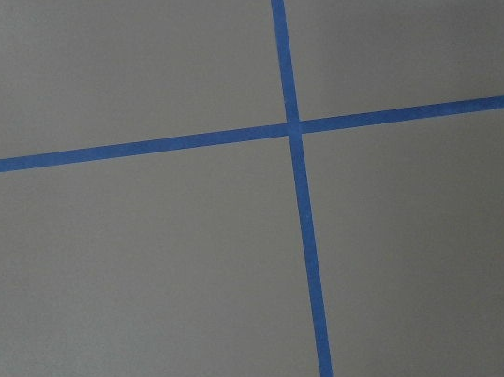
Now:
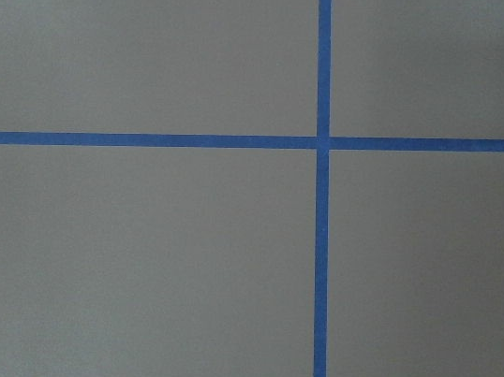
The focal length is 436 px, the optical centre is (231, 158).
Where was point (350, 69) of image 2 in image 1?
[311, 49]
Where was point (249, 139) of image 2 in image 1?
[218, 136]
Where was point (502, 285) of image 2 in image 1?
[490, 244]
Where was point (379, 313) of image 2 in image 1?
[375, 291]
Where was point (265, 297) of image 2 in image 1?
[258, 293]
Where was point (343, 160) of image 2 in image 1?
[316, 143]
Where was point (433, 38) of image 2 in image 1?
[389, 7]
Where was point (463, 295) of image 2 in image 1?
[454, 260]
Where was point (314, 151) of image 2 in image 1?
[286, 137]
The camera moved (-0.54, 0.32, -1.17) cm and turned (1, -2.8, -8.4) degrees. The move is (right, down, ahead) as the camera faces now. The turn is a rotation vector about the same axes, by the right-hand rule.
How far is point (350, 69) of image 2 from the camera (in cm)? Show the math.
In image 1: (311, 49)
Lens distortion: small
With the camera's turn undone = (311, 49) rotated by (-1, 2.8, 8.4) degrees = (347, 70)
Disparity in x = 347 - 350 = -3 px, too small to triangulate
Depth ≈ 34.5 cm
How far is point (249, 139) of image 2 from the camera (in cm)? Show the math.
In image 1: (218, 136)
Lens distortion: small
With the camera's turn undone = (218, 136) rotated by (-1, 2.8, 8.4) degrees = (242, 143)
Disparity in x = 242 - 249 = -7 px, too small to triangulate
Depth ≈ 34.7 cm
